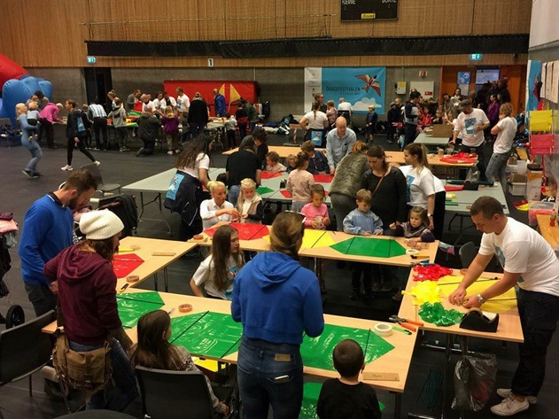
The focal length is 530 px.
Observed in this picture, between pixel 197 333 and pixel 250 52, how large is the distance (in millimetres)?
16140

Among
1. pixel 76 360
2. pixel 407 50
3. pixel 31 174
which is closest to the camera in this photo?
pixel 76 360

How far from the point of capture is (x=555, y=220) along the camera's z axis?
258 inches

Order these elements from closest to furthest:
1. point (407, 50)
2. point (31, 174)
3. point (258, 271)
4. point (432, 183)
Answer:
point (258, 271) < point (432, 183) < point (31, 174) < point (407, 50)

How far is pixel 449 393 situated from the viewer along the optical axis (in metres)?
4.07

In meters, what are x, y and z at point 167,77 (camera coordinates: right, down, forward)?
(-4.27, -5.05, 20.40)

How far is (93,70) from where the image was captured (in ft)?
71.5

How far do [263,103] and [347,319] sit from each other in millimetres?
16543

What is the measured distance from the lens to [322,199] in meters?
5.96

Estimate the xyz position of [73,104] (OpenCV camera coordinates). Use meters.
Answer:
(-5.26, -2.67, 13.59)

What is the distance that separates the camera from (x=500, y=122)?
30.1ft

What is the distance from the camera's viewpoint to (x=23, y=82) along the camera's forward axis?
17255mm

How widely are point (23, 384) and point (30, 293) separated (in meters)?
0.86

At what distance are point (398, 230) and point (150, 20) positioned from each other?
56.1 ft

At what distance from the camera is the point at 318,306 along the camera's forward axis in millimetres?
2576

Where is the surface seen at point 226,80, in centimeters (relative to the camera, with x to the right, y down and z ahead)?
(-196, -476, 1961)

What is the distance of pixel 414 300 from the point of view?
3953mm

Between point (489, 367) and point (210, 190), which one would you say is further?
point (210, 190)

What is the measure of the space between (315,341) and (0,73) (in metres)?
18.6

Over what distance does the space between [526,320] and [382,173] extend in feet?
7.70

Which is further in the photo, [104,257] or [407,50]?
[407,50]

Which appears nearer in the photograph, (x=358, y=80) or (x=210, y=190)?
(x=210, y=190)

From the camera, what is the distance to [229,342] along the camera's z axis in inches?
134
